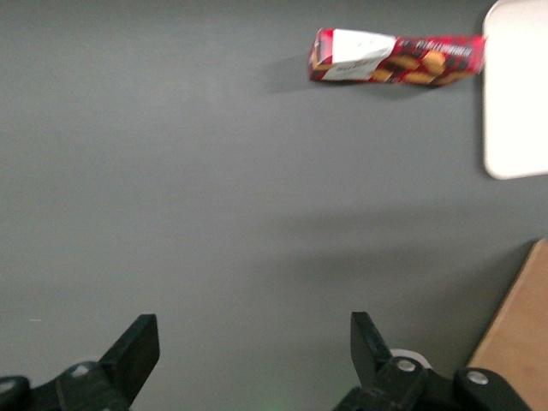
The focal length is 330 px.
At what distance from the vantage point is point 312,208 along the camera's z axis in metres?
0.556

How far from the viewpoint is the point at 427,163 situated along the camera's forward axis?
0.540 meters

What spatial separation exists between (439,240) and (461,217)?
2.08 inches

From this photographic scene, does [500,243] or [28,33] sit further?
[500,243]

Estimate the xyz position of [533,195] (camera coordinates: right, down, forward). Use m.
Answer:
(0.428, -0.024, 0.550)

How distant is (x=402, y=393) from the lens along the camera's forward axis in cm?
8.9

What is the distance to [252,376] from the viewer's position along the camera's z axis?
624mm

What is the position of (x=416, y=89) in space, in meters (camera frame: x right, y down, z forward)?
(0.219, -0.188, 0.516)

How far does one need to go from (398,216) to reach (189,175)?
35.4 cm

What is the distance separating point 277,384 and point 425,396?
60.0 cm

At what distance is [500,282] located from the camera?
1.915 ft

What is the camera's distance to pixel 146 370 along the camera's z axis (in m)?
0.136

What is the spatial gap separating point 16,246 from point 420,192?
69.4cm

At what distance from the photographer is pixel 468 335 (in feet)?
1.988

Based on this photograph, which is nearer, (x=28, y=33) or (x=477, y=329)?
(x=28, y=33)

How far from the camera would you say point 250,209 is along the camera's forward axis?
1.824 feet

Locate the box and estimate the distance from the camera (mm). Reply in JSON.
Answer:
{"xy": [396, 59], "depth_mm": 426}
